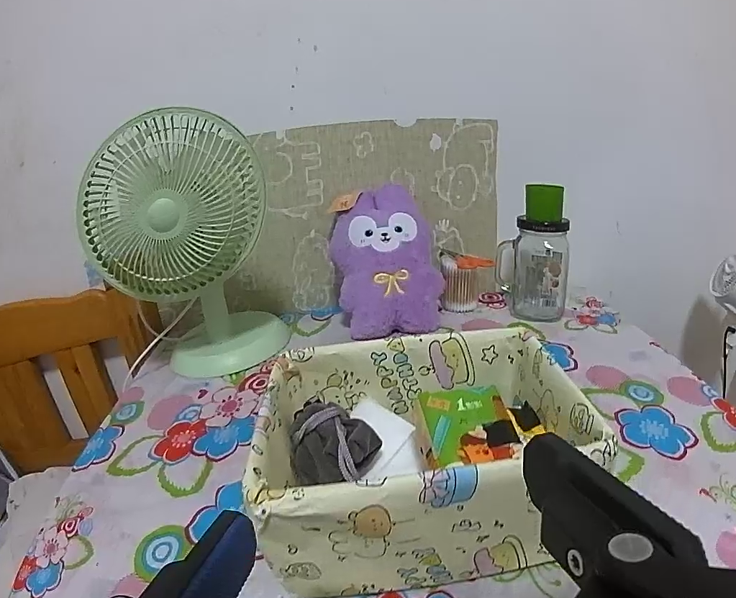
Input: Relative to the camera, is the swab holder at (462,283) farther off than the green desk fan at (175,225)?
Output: Yes.
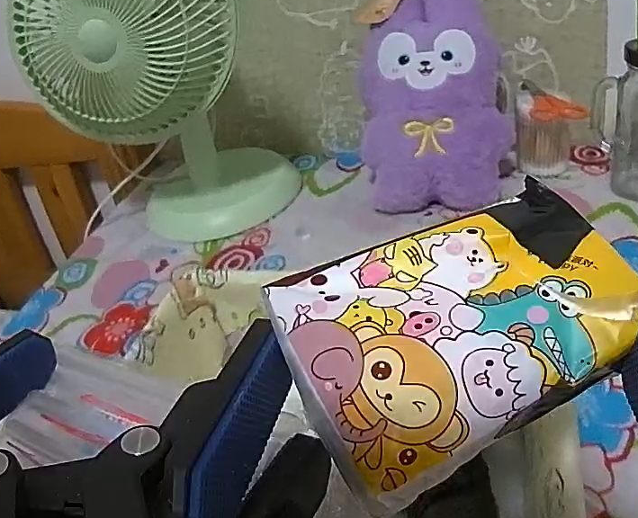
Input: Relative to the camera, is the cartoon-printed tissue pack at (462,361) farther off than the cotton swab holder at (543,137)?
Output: No.
